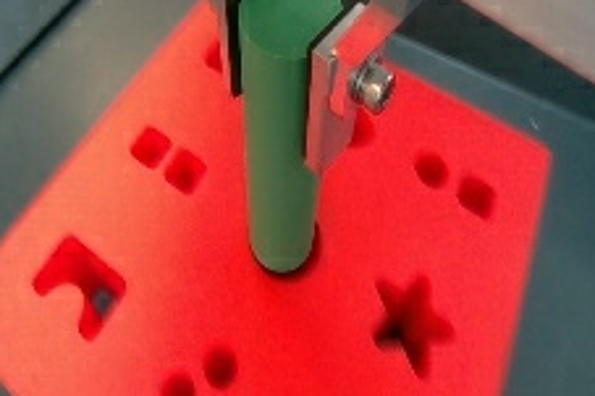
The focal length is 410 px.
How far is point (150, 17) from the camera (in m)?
0.346
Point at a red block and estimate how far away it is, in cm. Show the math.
Location: (129, 310)
Endpoints: (22, 219), (504, 373)
Size in pixels = √((504 − 22)² + (373 − 219)²) = 506 px
True size ≈ 23.7 cm
Distance from the camera = focal length × true size / size in pixels = 410 × 23.7 / 506 = 19.2 cm
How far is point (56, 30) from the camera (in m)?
0.338
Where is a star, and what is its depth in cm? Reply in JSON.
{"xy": [410, 321], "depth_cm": 21.1}
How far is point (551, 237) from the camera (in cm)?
26.1
